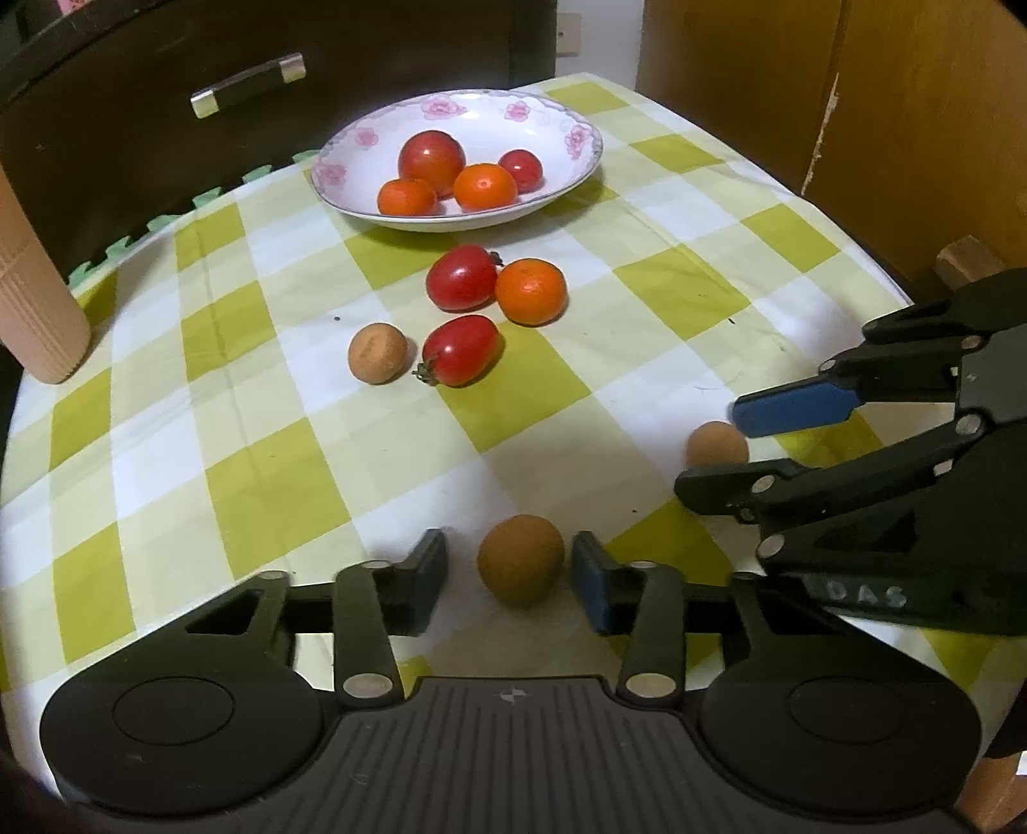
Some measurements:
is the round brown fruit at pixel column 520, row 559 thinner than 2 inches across Yes.
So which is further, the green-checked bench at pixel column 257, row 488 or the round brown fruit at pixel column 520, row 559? The green-checked bench.
